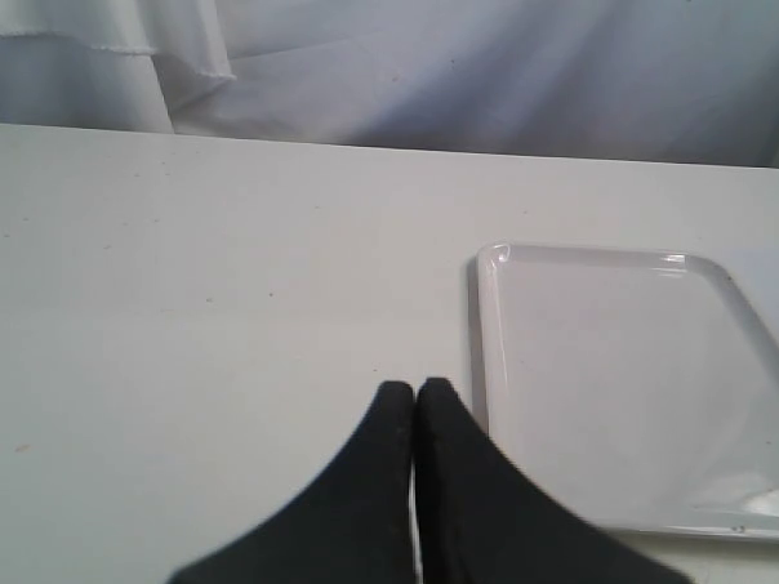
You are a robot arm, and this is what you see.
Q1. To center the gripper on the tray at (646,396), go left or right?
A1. right

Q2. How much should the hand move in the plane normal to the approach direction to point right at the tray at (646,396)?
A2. right by 14.0 centimetres, down by 12.7 centimetres

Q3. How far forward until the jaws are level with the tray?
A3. 23.3 centimetres

